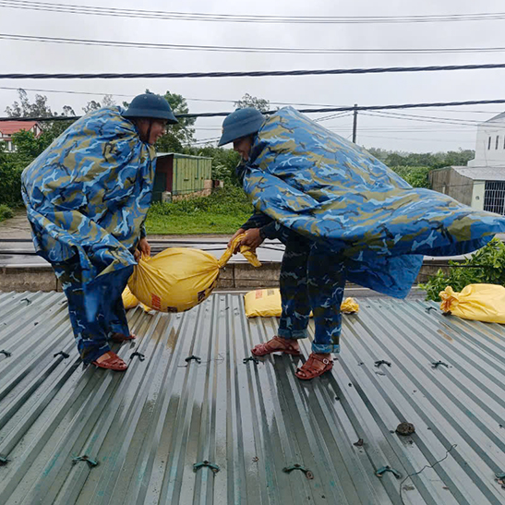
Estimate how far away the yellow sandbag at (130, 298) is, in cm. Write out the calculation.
Endpoints: (124, 287), (136, 306)
Actual size: about 19.3 cm
Apparent size = sqrt((136 - 124)^2 + (306 - 287)^2) = 22 px
Focal length: about 460 px
Depth = focal length * actual size / apparent size = 460 * 19.3 / 22 = 403.5 cm
